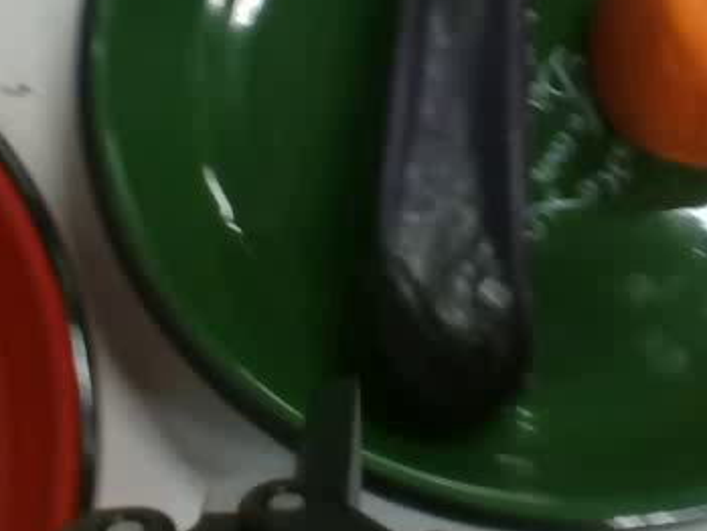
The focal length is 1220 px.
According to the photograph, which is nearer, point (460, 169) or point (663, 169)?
point (460, 169)

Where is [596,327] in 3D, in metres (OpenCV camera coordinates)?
(0.059, 0.015, 0.294)

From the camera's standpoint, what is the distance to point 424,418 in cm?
27.3

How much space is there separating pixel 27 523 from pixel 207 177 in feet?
0.294

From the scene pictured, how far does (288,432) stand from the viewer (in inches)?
10.56

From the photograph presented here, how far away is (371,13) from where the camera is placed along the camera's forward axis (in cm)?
31.9

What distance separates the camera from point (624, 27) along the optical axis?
11.03 inches

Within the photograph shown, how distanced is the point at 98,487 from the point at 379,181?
0.097 m

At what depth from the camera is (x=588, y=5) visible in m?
0.316

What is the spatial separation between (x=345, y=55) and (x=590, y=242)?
80mm

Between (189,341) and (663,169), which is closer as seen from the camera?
(189,341)

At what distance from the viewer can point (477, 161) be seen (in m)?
0.268

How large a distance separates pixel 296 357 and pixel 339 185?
0.150 feet

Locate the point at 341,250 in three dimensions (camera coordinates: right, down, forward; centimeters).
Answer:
(-0.3, -0.4, 30.2)

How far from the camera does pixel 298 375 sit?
0.937ft

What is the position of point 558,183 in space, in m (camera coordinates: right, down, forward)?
(0.051, -0.020, 0.303)

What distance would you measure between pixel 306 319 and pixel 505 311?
0.179 feet

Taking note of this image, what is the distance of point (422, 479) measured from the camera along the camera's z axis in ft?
0.861

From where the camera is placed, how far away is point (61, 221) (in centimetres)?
30.9

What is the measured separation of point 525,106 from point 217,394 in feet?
0.308

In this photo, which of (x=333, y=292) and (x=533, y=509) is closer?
(x=533, y=509)
